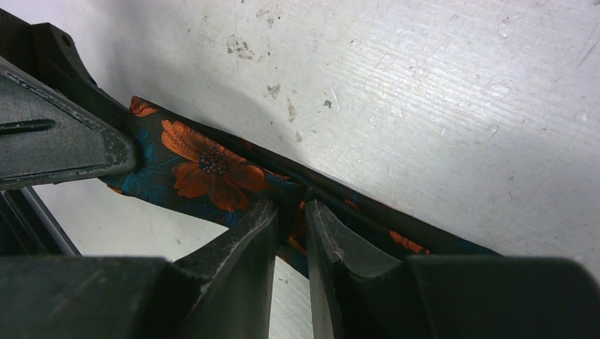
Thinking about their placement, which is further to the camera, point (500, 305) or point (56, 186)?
point (56, 186)

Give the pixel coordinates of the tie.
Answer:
[206,166]

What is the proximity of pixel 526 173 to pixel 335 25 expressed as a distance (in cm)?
10.2

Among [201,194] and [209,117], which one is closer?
[201,194]

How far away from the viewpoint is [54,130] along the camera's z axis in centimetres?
12.9

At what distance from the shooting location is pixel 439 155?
12.6 cm

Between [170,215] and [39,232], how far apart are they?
215mm

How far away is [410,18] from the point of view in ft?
0.421

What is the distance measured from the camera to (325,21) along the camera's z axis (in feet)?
0.483

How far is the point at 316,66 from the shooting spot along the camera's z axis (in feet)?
0.495

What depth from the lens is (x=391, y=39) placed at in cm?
13.3

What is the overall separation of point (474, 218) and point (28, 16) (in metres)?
0.423

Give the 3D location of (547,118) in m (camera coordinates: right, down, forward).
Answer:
(0.088, -0.018, 0.107)

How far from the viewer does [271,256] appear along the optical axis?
0.129 m

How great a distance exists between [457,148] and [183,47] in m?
0.171

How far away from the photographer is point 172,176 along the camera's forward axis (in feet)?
0.473

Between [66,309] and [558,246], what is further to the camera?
[558,246]

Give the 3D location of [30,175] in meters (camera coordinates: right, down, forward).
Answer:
(-0.112, 0.003, 0.127)
